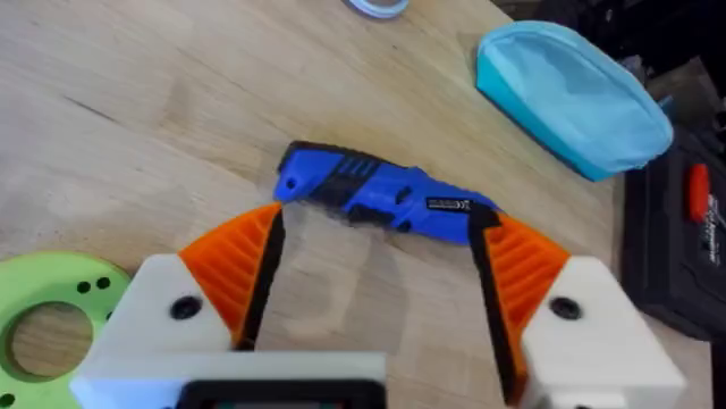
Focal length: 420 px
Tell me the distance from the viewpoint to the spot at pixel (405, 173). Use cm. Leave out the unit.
30.6

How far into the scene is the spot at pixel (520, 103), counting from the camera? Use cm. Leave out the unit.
41.8

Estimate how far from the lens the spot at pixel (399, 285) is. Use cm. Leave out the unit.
33.0

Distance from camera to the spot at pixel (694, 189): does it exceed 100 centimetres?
Nope.

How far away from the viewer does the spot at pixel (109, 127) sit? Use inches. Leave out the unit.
9.9

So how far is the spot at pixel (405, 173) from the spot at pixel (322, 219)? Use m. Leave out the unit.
0.071

